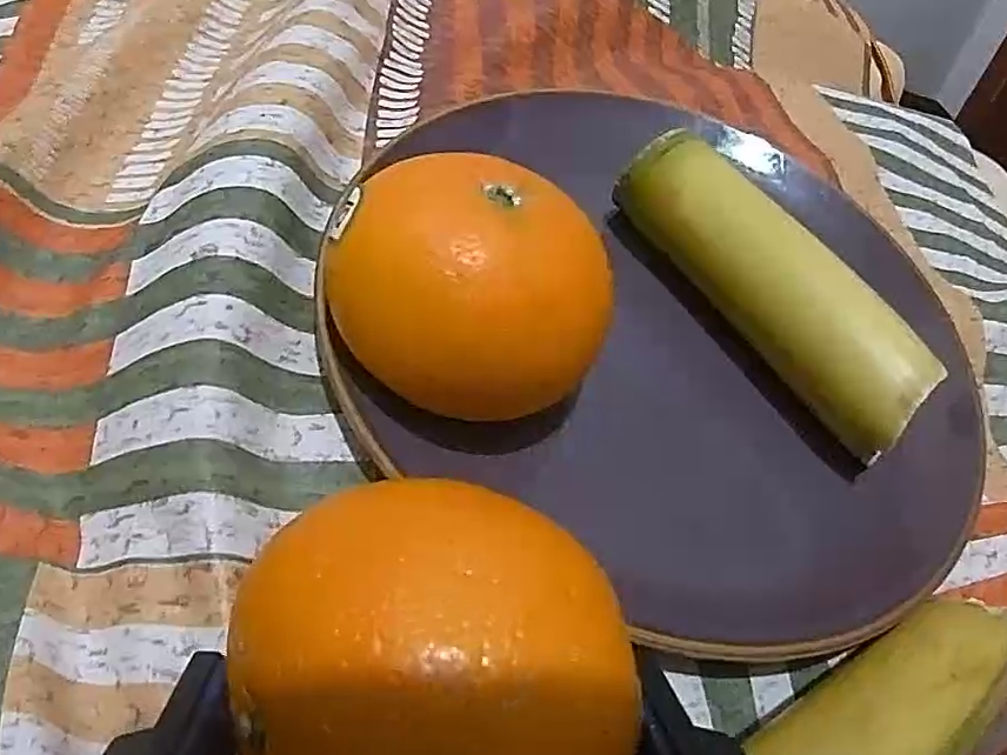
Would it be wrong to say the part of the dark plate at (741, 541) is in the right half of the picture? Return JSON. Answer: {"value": "no"}
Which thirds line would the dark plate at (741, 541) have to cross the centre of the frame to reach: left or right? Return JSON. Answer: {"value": "left"}
